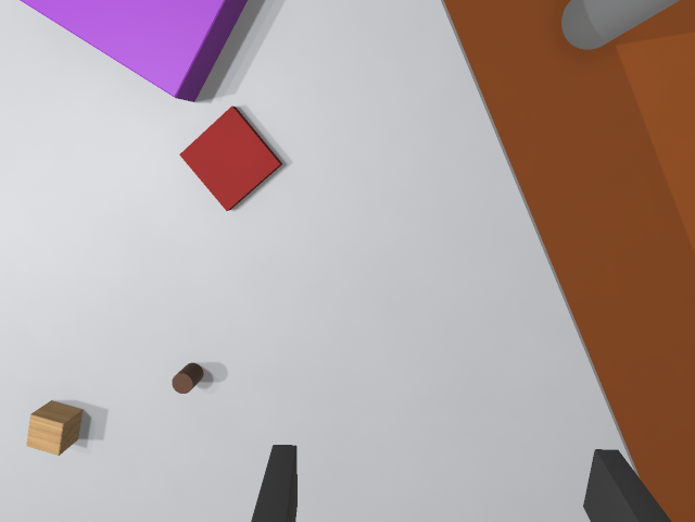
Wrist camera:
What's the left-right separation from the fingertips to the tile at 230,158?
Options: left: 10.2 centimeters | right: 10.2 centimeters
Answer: left: 10.2 centimeters
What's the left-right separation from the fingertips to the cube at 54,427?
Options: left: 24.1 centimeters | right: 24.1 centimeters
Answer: left: 24.1 centimeters
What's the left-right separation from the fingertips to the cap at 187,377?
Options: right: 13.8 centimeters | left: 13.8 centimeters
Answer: left: 13.8 centimeters
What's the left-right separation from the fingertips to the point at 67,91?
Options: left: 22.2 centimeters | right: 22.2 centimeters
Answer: left: 22.2 centimeters
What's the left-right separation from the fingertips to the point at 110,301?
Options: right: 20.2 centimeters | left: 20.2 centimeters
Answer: left: 20.2 centimeters
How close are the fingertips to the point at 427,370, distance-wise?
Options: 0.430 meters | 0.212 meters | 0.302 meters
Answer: 0.302 meters
